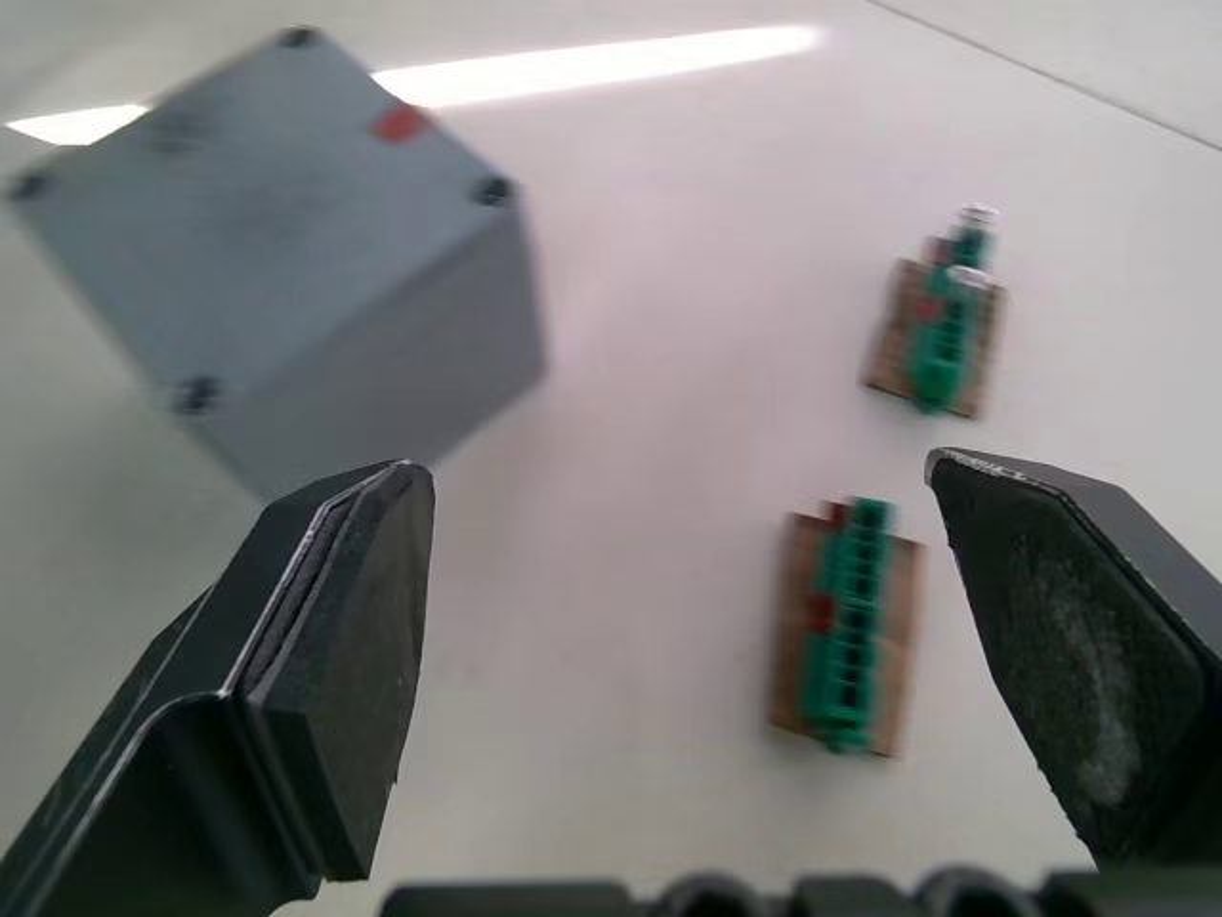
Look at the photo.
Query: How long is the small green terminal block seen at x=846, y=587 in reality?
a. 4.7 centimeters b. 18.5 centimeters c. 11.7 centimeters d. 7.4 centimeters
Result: a.
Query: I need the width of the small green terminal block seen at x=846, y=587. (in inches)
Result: 0.5 inches
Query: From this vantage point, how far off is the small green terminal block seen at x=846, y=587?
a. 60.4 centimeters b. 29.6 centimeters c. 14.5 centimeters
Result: c.
